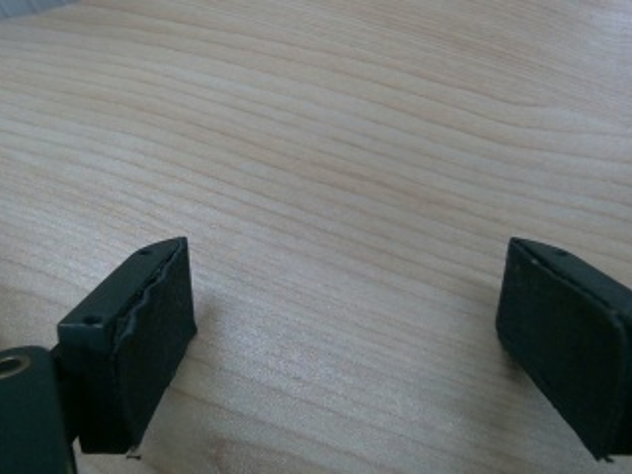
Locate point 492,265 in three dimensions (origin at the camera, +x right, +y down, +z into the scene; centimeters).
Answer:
(4.5, 0.7, 11.1)

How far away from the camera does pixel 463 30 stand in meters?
0.16

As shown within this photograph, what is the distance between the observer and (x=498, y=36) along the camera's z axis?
0.513ft

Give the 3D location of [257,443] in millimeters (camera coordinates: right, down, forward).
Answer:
(-12, 44, 90)

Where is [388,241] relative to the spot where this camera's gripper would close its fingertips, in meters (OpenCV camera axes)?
(0.012, -0.005, 0.001)

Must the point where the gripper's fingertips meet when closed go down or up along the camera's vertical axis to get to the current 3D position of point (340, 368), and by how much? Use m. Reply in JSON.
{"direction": "down", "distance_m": 0.024}

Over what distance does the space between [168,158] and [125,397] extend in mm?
81

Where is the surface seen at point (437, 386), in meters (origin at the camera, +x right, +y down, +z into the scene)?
(0.027, 0.033, 0.096)

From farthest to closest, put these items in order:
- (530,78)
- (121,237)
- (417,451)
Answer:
1. (530,78)
2. (121,237)
3. (417,451)

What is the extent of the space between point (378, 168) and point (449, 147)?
2.4 centimetres

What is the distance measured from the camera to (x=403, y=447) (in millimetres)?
90

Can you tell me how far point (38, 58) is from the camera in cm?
14.9

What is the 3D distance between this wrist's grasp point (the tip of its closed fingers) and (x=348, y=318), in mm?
16

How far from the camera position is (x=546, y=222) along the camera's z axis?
0.385 ft

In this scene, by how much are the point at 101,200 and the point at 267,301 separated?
0.06 m

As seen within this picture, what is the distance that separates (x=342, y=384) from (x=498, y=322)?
0.131 feet

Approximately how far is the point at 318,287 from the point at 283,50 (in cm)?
9.1

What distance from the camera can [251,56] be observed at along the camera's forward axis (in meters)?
0.15

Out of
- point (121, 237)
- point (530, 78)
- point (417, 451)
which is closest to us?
point (417, 451)

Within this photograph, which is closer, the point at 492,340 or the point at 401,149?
the point at 492,340

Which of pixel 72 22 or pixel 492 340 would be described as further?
pixel 72 22

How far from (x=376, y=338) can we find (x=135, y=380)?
5.5 cm

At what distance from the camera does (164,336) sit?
0.249 feet

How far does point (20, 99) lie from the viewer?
139 mm

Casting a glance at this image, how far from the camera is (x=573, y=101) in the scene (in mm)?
140

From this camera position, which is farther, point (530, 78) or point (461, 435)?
point (530, 78)

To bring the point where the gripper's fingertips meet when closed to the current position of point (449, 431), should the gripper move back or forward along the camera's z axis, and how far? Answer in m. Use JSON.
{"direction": "back", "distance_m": 0.021}
